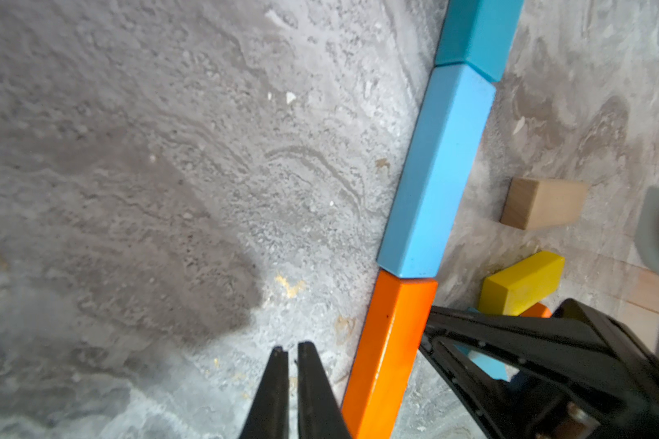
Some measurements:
Projected onto the approach axis, the distance from the fingertips to the yellow block at column 526, row 282 comes to 0.08 meters.
The orange block at column 400, row 304 lies roughly 0.06 meters from the fingertips.
The left-right offset of the yellow block at column 526, row 282 with respect to the end effector is 0.16 meters right.
